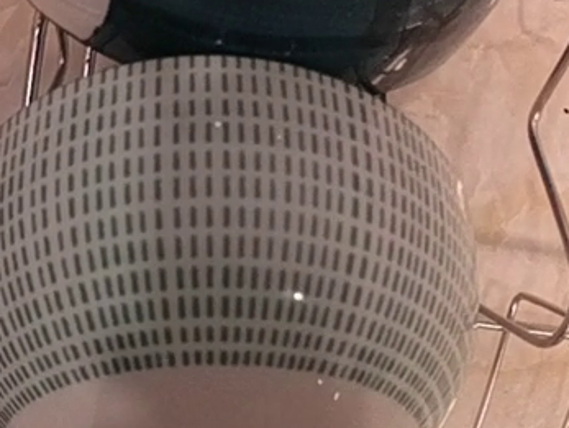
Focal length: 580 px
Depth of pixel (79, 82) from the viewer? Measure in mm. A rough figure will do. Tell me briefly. Estimated at 79 mm.
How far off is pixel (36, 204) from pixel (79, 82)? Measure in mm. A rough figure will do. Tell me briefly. Roughly 19 mm.
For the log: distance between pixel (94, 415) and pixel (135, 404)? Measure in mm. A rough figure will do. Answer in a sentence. The distance is about 7 mm.
